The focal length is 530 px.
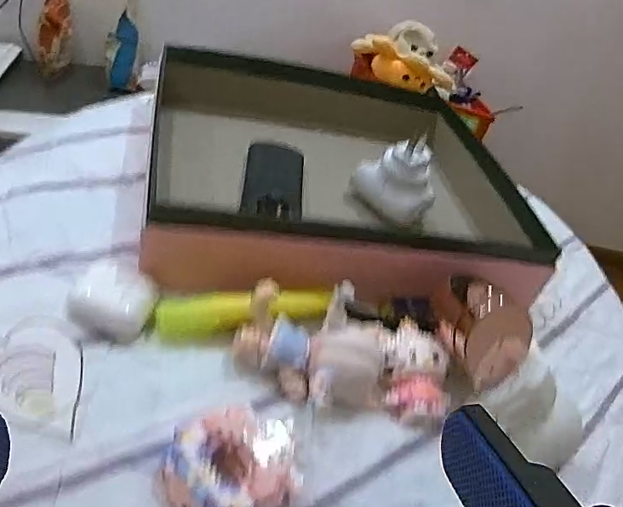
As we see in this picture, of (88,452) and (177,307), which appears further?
(177,307)

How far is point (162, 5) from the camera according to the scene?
1126mm

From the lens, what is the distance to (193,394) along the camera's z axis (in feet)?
0.803

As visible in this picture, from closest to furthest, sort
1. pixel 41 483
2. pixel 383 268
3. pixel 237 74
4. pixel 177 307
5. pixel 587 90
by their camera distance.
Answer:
pixel 41 483 < pixel 177 307 < pixel 383 268 < pixel 237 74 < pixel 587 90

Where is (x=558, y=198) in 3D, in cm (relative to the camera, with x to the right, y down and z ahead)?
(92.9, -19.9, 179.6)

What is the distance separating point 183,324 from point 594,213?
2.036m

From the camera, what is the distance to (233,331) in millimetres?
283

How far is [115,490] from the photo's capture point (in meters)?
0.194

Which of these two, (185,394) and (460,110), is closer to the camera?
(185,394)

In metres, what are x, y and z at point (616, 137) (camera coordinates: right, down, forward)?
(1.130, -0.410, 1.649)

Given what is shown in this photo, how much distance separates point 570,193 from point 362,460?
1.844m

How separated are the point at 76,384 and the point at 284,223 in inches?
5.32

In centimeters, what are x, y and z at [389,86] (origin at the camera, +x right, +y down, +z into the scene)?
(8.0, -16.1, 49.2)

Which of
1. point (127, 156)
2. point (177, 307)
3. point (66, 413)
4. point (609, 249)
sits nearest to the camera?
point (66, 413)

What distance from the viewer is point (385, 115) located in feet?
1.667

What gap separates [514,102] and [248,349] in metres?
1.492

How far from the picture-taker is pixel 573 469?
0.275m

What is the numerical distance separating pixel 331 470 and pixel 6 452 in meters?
0.173

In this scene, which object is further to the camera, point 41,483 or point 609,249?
point 609,249

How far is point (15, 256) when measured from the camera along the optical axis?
268mm

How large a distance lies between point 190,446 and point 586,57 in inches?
66.36

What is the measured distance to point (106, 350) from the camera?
24.6 centimetres

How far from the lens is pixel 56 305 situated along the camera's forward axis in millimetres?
254
